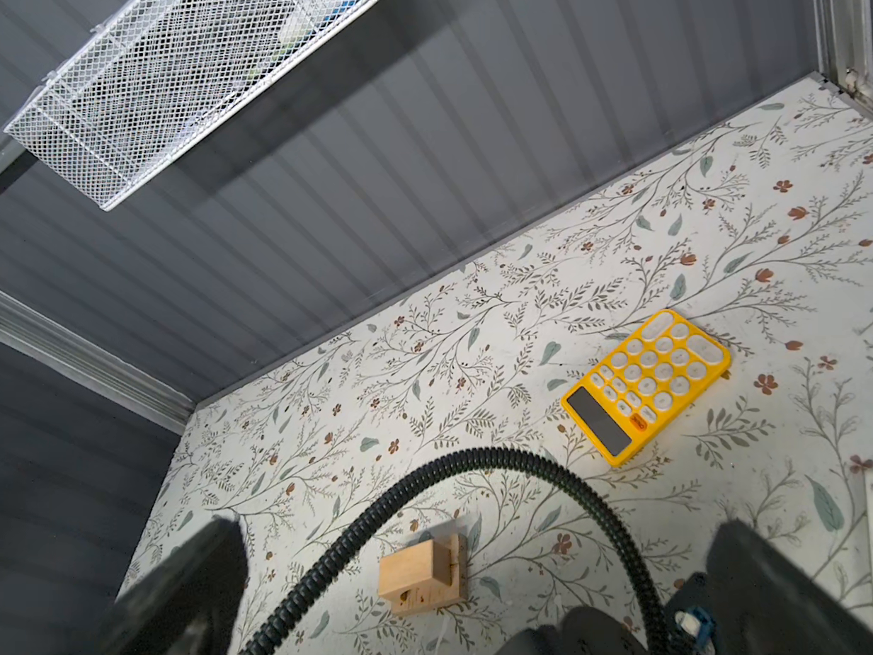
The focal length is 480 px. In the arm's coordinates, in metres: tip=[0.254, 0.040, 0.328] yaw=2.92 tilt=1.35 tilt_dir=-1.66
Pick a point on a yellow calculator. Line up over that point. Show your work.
Yellow calculator: pixel (646, 385)
Where the gripper would land: below the image
Gap right in the image ≈ 0.000 m
Gap up in the image ≈ 0.219 m
Image right, in the arm's axes = (cos(yaw), sin(yaw)) = (cos(2.92), sin(2.92)) = (-0.976, 0.220)
Image up, in the arm's axes = (-sin(yaw), cos(yaw)) = (-0.220, -0.976)
Move = gap right × image right + gap up × image up = 0.000 × (-0.976, 0.220) + 0.219 × (-0.220, -0.976) = (-0.048, -0.214) m
Goal = tip + move = (0.254, 0.040) + (-0.048, -0.214) = (0.206, -0.174) m
Distance to move = √((-0.048)² + (-0.214)²) = 0.219 m
Lined up already (within 0.02 m)? 0.219 ≥ 0.02, so no
